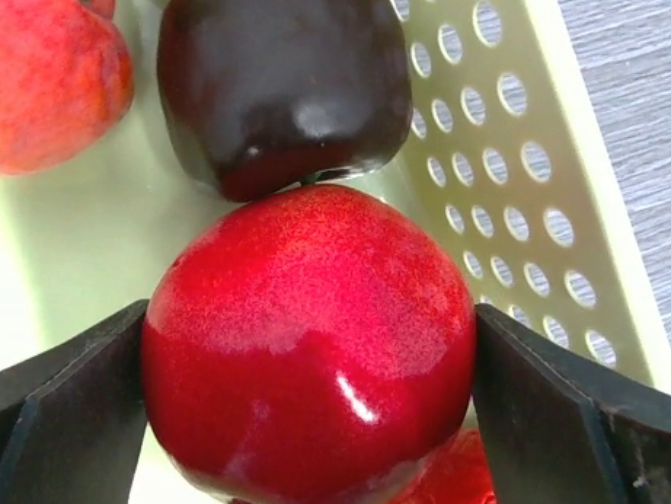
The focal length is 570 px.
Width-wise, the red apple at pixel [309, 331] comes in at 7 centimetres.
